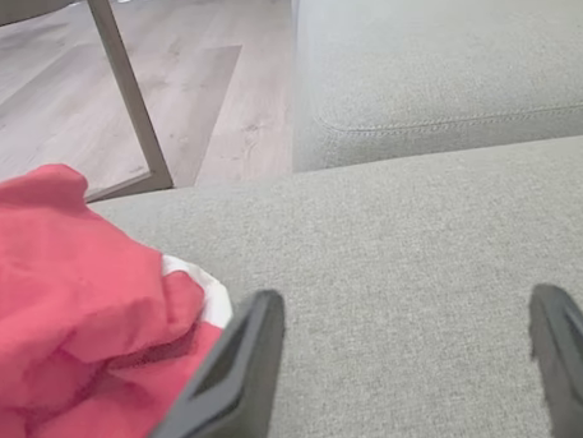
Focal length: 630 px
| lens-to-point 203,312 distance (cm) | 28.8 |
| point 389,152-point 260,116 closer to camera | point 389,152 |
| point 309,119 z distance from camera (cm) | 74.2 |
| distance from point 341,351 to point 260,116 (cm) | 150.6 |
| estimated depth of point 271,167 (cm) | 144.8 |
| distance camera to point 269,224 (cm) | 41.4 |
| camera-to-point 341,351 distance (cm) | 28.7 |
